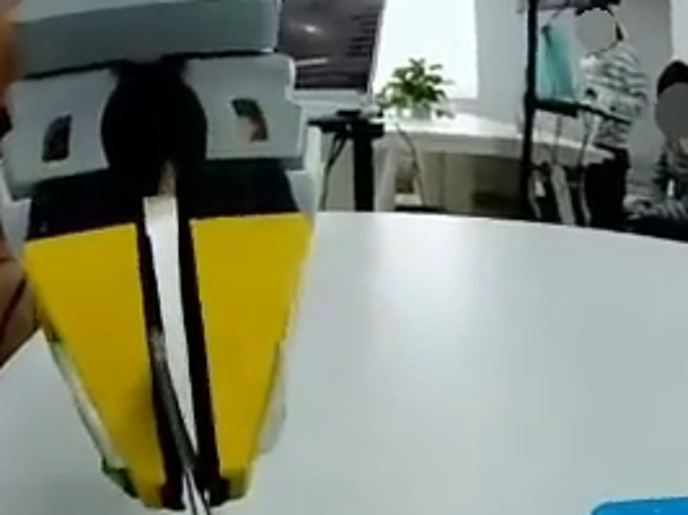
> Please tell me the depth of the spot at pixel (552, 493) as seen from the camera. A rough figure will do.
20cm
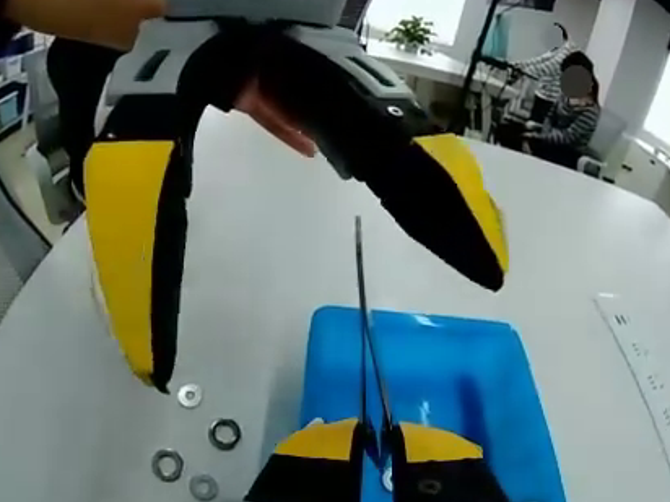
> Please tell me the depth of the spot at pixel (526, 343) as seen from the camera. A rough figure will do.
24cm
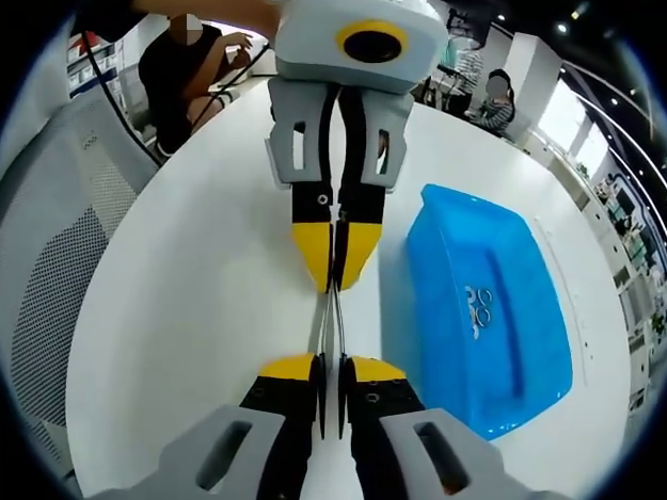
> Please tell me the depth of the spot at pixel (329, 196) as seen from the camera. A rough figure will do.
12cm
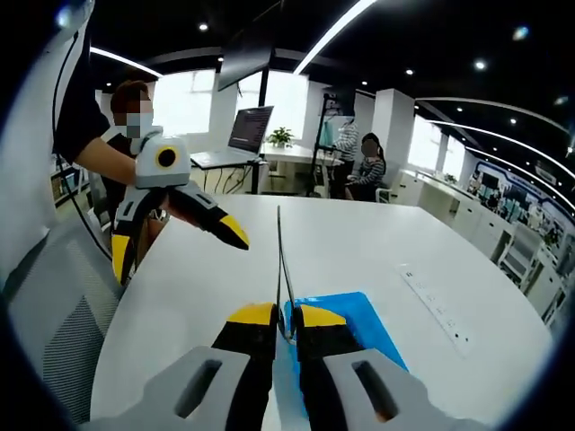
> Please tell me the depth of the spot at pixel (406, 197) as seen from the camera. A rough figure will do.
279cm
